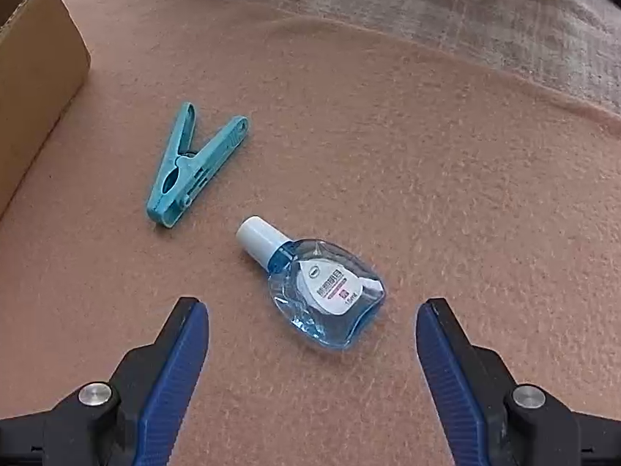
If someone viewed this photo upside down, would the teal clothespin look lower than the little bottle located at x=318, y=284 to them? Yes
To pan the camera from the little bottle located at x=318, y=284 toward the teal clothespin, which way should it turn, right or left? Left
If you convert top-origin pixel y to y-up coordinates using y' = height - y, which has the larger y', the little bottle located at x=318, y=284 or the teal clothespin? The teal clothespin
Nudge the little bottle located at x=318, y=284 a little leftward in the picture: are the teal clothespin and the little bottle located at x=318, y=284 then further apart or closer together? Closer together
